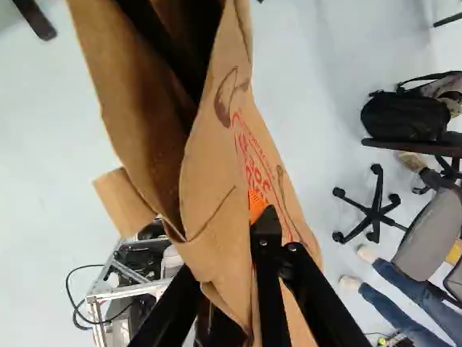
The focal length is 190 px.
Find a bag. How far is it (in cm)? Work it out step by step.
Position in the image: (392, 117)
Endpoints: (402, 140), (407, 96)
Size in the image = √((407 − 402)² + (140 − 96)²) = 44 px
True size ≈ 28.2 cm
Distance from the camera = focal length × true size ÷ size in the image = 190 × 28.2 ÷ 44 = 121.8 cm
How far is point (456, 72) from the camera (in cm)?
126.6
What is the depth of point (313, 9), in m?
1.102
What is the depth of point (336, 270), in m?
1.655
